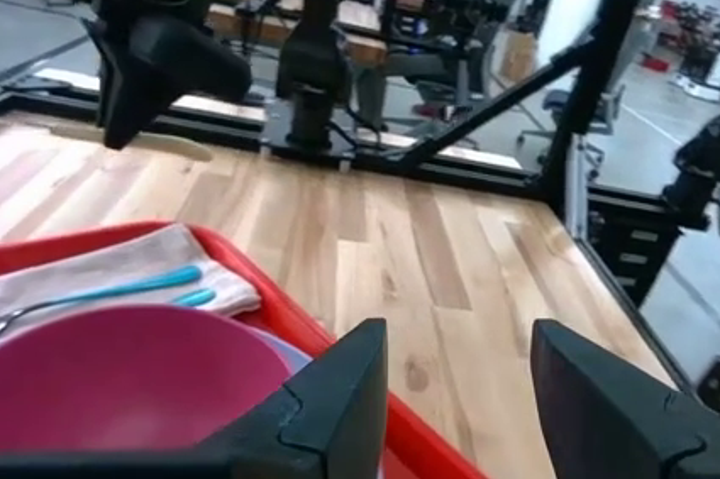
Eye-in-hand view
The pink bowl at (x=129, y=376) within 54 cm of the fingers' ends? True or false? true
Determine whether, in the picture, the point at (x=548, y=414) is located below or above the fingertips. below
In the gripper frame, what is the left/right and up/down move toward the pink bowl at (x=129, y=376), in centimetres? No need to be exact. left by 17 cm / down by 12 cm
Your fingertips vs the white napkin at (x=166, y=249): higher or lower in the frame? lower
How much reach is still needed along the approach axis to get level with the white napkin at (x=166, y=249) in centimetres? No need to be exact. 36 cm
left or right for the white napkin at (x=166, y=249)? left
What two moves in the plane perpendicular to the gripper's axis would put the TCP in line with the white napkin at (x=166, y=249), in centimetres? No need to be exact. left by 23 cm / down by 10 cm
